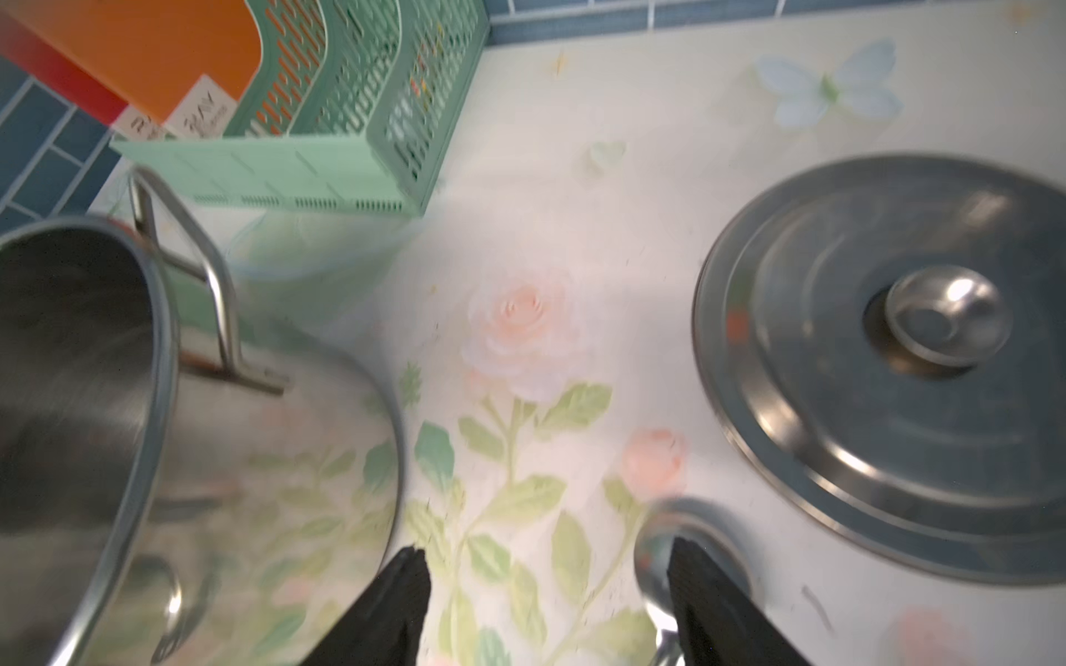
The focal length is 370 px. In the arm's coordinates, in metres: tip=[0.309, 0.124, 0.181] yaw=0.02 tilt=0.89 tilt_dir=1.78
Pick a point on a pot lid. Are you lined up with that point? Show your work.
Pot lid: pixel (835, 403)
Spot straight below the gripper: (597, 533)
Error right in the image ≈ 0.149 m
Error up in the image ≈ 0.070 m
Image right, in the arm's axes = (cos(yaw), sin(yaw)) = (cos(0.02), sin(0.02)) = (1.000, 0.020)
Image up, in the arm's axes = (-sin(yaw), cos(yaw)) = (-0.020, 1.000)
Move = error right × image right + error up × image up = 0.149 × (1.000, 0.020) + 0.070 × (-0.020, 1.000) = (0.148, 0.073) m
Target = tip + move = (0.309, 0.124) + (0.148, 0.073) = (0.457, 0.197) m
Length of the move = √(0.148² + 0.073²) = 0.165 m
Lined up (within 0.02 m)? 0.165 ≥ 0.02, so no
